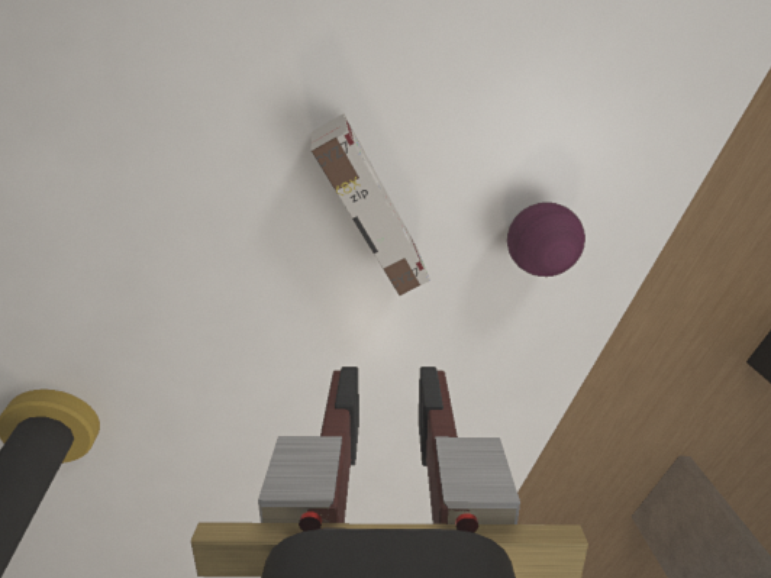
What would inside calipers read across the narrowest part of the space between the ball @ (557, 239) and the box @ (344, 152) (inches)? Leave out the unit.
3.0
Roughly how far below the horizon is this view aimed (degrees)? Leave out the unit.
58
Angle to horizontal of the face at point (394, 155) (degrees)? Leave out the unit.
0
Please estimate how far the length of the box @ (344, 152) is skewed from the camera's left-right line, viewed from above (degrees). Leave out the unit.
63
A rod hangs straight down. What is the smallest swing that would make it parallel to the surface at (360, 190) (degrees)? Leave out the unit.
90
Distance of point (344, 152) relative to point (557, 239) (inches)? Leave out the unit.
7.4
